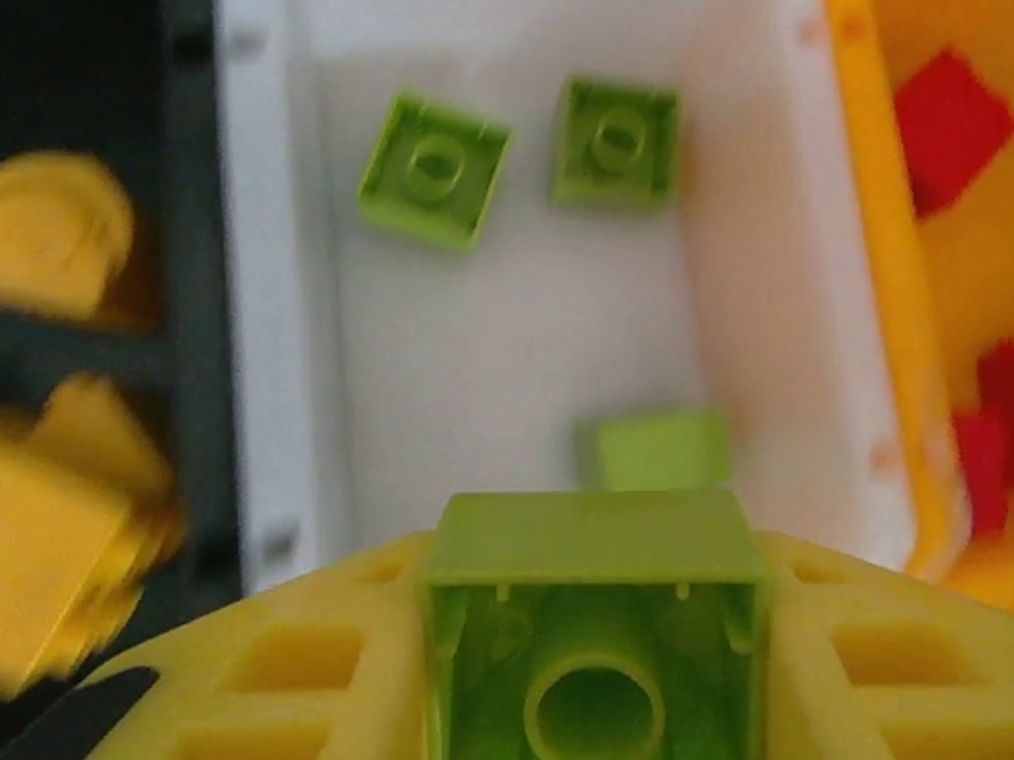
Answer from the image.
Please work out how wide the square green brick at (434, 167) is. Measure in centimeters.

About 3.1 cm.

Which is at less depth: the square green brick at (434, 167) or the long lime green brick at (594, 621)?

The long lime green brick.

